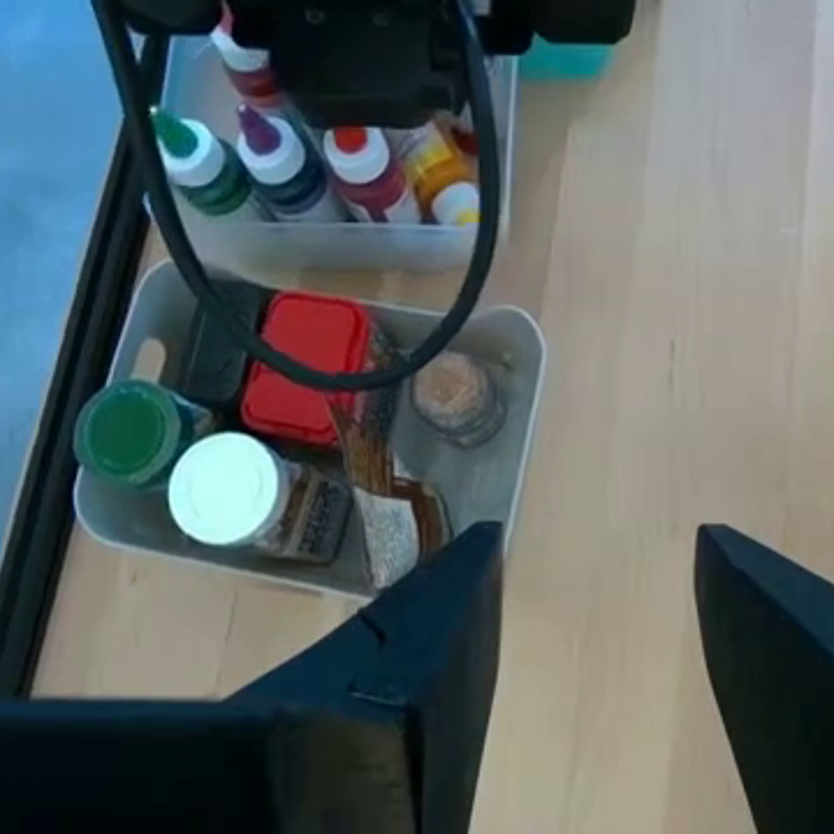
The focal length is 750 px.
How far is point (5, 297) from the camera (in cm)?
136.6
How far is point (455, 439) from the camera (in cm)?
37.9
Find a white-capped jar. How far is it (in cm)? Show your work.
Location: (260, 501)
Endpoints: (245, 545), (273, 449)
Apparent span = sqrt((273 - 245)^2 + (545 - 449)^2) = 100 px
Actual span ≈ 3.9 cm
Depth = focal length * actual span / apparent span = 750 * 3.9 / 100 = 29.2 cm
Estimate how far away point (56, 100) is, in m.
1.454
